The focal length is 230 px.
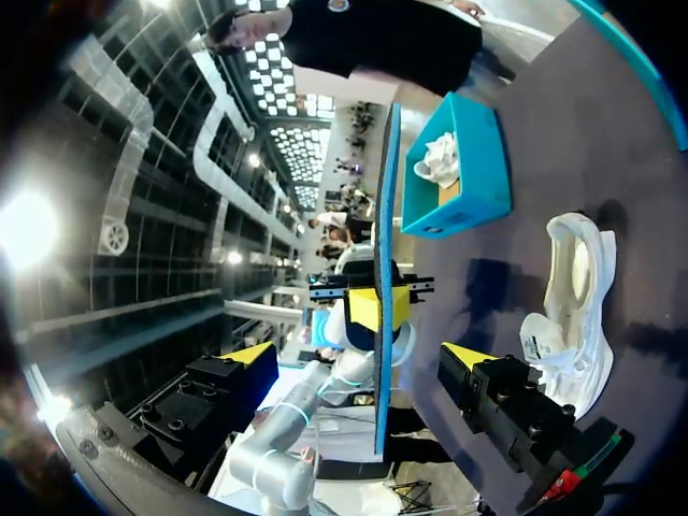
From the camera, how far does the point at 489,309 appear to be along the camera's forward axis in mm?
449

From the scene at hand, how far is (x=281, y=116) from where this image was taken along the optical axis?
6.29 metres

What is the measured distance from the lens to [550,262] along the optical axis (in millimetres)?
286

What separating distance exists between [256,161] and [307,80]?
3408 mm

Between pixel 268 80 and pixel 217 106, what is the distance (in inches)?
67.00

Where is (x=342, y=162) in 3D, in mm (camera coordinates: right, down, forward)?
(-558, -3380, 7011)

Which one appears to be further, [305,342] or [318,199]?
[318,199]

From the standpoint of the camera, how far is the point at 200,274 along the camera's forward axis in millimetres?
5284

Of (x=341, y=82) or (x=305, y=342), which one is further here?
(x=341, y=82)

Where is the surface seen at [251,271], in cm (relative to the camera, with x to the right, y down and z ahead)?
(-388.3, 25.7, 749.3)

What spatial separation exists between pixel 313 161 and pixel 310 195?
1.23m

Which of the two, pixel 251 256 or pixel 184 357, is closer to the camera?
pixel 184 357

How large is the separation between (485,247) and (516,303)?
172 mm

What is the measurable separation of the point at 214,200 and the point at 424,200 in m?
6.66

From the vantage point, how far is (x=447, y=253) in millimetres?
683

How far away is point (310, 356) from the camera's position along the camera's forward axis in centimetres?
484.5

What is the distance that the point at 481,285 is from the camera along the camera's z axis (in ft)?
1.62

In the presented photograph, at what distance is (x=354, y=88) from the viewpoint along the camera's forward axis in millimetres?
4675

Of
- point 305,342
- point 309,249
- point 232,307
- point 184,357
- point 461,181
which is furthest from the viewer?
point 309,249

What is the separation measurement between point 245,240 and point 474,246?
25.855 ft

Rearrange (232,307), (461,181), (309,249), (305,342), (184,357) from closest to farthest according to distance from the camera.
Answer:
1. (461,181)
2. (305,342)
3. (184,357)
4. (232,307)
5. (309,249)

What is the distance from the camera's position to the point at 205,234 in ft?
17.44

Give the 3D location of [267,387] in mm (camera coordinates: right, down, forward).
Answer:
(-46, 62, 95)
